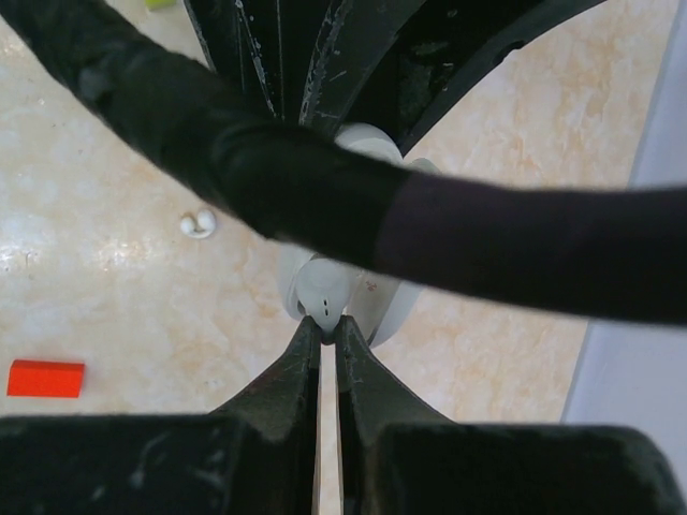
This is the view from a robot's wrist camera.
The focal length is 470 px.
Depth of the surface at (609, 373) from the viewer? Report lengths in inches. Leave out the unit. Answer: 24
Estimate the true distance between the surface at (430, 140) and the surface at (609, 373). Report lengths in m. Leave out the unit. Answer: 0.42
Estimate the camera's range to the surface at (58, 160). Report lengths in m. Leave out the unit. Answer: 0.33
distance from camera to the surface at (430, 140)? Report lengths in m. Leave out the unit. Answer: 0.43
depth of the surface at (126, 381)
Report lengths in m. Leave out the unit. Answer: 0.40
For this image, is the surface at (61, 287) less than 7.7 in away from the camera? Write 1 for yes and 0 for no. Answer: 0
